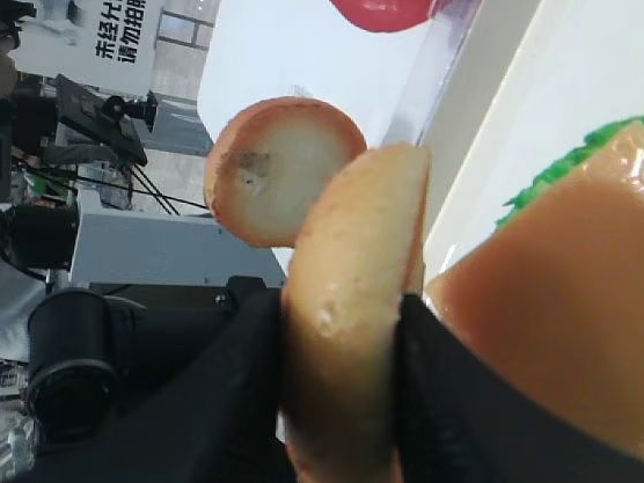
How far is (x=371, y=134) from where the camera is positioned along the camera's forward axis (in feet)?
1.16

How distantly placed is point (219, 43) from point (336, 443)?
59.1 centimetres

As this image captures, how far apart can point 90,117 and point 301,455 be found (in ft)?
3.74

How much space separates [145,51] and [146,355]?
2.49m

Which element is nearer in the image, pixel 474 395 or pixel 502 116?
pixel 474 395

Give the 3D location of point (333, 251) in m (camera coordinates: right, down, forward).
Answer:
(0.002, 0.002, 0.110)

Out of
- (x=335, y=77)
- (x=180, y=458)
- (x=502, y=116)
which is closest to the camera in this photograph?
(x=180, y=458)

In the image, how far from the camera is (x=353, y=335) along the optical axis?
0.340 feet

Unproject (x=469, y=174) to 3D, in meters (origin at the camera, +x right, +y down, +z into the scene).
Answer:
(0.072, -0.033, 0.273)

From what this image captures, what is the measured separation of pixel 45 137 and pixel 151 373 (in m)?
1.25

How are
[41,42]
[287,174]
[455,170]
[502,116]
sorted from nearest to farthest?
[502,116]
[455,170]
[287,174]
[41,42]

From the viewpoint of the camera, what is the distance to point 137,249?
94.9 cm

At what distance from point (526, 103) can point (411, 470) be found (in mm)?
192

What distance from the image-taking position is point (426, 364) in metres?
0.09

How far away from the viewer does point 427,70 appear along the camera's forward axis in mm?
306

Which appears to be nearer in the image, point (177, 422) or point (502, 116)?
point (177, 422)

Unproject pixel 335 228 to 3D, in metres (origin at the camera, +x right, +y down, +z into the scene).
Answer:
(0.003, -0.003, 0.113)

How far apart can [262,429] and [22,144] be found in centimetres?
160.7

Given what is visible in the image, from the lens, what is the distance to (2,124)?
54.39 inches

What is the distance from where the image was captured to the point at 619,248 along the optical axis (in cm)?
14.3

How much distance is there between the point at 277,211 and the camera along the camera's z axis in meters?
0.32

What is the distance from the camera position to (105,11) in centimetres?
247.3

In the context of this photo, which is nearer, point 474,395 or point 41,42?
point 474,395
